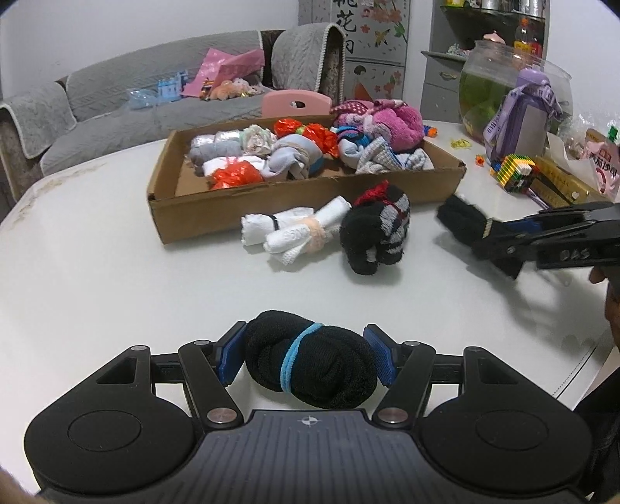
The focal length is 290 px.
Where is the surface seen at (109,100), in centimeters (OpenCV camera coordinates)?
(-107.8, -88.3, 110.0)

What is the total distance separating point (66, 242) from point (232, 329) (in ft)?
0.879

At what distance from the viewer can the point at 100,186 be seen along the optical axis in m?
0.338

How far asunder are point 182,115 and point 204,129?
0.807m

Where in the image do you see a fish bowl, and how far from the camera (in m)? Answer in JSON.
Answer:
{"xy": [492, 89], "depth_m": 0.432}

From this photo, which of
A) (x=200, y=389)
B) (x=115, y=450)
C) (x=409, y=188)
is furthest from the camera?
(x=409, y=188)

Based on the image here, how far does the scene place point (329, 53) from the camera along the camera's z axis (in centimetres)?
97.1

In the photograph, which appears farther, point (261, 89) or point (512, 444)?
point (261, 89)

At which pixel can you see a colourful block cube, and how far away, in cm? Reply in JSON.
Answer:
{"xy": [517, 176], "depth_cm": 32.5}

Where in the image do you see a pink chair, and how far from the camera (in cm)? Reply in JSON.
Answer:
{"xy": [296, 103], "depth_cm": 89.8}

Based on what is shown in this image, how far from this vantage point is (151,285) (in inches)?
7.96

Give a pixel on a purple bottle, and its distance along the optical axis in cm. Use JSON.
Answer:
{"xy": [524, 116], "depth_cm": 32.6}

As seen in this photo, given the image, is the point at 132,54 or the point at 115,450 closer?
the point at 115,450

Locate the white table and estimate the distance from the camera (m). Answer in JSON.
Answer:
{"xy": [97, 271], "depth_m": 0.210}

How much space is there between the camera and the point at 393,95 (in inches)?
54.93

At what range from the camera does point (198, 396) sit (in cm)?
6.6

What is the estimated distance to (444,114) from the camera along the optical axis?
1.187 m

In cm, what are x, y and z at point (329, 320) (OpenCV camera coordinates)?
(1.2, 3.5, 18.6)

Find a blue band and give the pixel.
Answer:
(290, 359)

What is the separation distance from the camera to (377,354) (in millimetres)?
117

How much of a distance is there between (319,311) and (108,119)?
4.832 ft

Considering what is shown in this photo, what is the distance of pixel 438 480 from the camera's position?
0.039 meters

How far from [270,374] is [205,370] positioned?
4.4 centimetres
